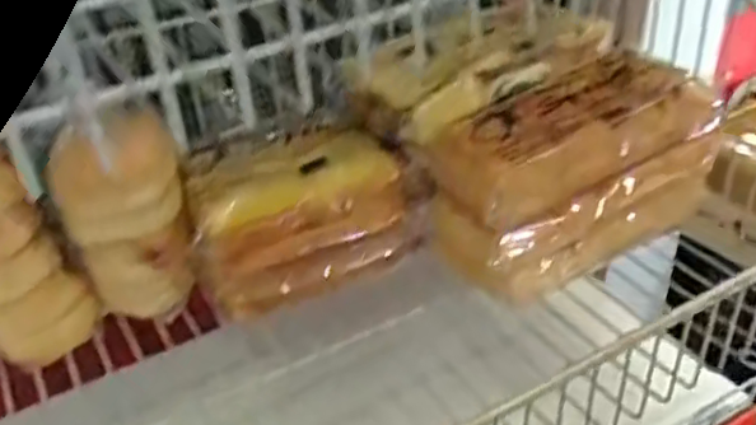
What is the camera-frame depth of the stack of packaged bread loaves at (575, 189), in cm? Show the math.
Edges: (433, 235), (722, 104)
Physical span across the view ≈ 26.7 cm
Apparent span = √((722 - 433)² + (235 - 104)²) = 317 px
Focal length ≈ 750 px
Distance from the camera = focal length · physical span / apparent span = 750 · 26.7 / 317 = 63.2 cm
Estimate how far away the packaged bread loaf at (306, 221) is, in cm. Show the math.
Edges: (192, 251), (420, 173)
Physical span across the view ≈ 19.5 cm
Apparent span = √((420 - 192)² + (251 - 173)²) = 241 px
Distance from the camera = focal length · physical span / apparent span = 750 · 19.5 / 241 = 60.7 cm
